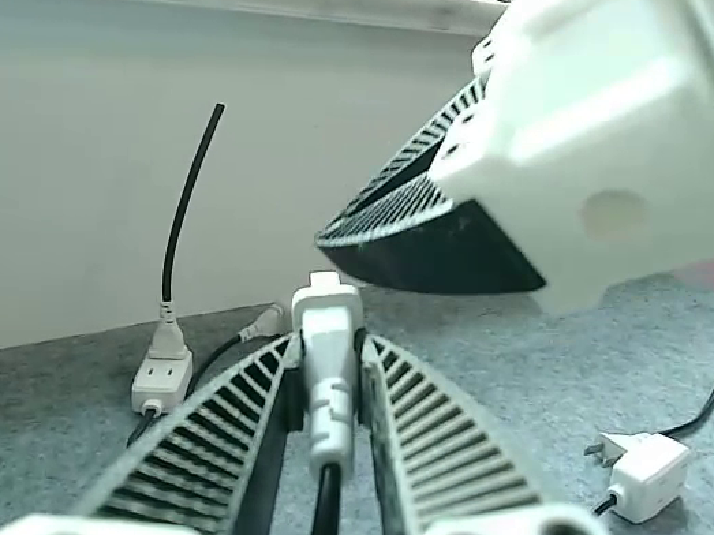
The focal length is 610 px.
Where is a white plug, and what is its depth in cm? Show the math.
Location: (649, 476)
Opposite edges: (625, 454), (672, 501)
Size in the image = √((672 − 625)² + (501 − 454)²) = 66 px
Physical size ≈ 3.6 cm
Distance from the camera = focal length × physical size ÷ size in the image = 610 × 3.6 ÷ 66 = 33.3 cm
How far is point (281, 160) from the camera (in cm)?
50.3
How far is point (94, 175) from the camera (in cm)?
43.1
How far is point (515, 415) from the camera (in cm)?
40.0
